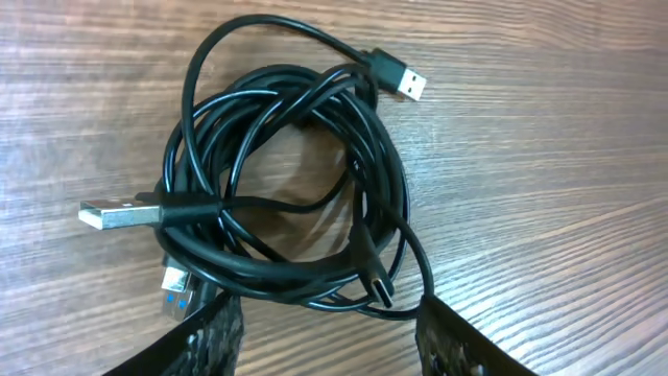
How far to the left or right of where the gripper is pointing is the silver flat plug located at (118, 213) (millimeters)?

Left 53 mm

